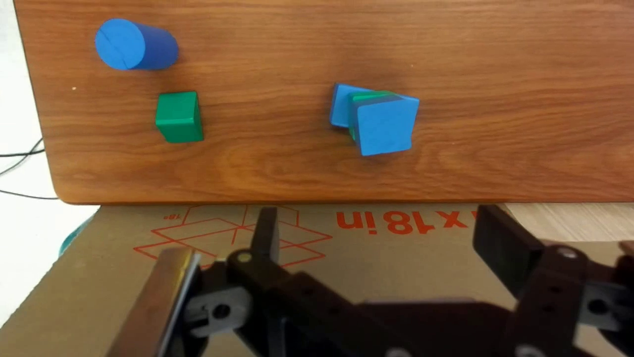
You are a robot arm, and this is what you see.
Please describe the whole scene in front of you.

A brown wooden surface with a visible grain fills the upper part of the view, and blue and green blocks sit on it. Below its edge is brown cardboard with red printing, and your dark gripper fingers reach in from the bottom. A white area with thin dark cables is visible at the left.

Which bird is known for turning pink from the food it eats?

The flamingo.

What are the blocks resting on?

The blocks are resting on a brown wooden surface.

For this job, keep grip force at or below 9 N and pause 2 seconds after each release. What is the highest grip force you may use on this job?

The highest grip force allowed is 9 N.

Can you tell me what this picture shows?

It shows a few blue and green blocks on a wooden surface, seen from above, with your gripper at the bottom edge.

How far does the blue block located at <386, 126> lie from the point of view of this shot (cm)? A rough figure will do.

21

